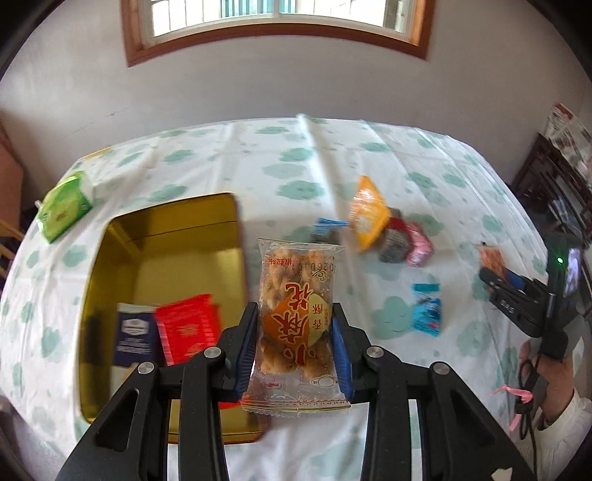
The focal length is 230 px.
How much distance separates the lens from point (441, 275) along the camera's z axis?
9.52 inches

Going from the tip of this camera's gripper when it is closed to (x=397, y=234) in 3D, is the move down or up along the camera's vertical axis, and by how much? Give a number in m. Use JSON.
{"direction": "up", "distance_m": 0.054}

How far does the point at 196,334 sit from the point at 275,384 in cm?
11.3

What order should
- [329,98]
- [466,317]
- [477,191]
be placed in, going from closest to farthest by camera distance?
[466,317] < [477,191] < [329,98]

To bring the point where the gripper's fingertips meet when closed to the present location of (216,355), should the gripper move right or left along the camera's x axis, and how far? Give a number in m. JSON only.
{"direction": "left", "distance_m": 0.028}

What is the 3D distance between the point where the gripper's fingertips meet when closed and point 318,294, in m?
0.03

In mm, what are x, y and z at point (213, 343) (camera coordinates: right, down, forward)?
(-69, 78, 174)

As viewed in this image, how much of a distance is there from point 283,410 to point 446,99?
1563 mm

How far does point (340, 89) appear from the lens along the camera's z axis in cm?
92.3

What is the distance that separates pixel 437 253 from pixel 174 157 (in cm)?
47.9

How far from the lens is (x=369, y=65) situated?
80.8cm

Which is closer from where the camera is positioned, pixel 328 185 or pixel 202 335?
pixel 202 335

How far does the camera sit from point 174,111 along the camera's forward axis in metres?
0.91

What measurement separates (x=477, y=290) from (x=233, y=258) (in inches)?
12.43

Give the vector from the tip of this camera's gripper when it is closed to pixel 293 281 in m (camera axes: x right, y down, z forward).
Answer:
(0.000, -0.020, -0.017)

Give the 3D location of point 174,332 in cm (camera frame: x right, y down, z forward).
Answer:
(-10.8, 7.2, 17.4)

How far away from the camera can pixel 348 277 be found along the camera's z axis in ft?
0.78

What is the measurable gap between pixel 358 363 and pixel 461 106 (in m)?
1.63

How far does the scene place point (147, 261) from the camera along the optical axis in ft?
0.78

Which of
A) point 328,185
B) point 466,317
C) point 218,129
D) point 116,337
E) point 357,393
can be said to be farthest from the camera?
point 218,129

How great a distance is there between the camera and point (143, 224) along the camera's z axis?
237 mm

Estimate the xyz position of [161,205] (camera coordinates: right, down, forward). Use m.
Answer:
(-0.151, -0.053, 0.225)

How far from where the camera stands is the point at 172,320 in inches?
7.07

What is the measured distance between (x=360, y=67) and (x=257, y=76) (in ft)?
1.66

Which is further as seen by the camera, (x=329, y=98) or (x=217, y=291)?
(x=329, y=98)

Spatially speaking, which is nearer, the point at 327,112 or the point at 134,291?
the point at 134,291

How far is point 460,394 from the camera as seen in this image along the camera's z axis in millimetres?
47
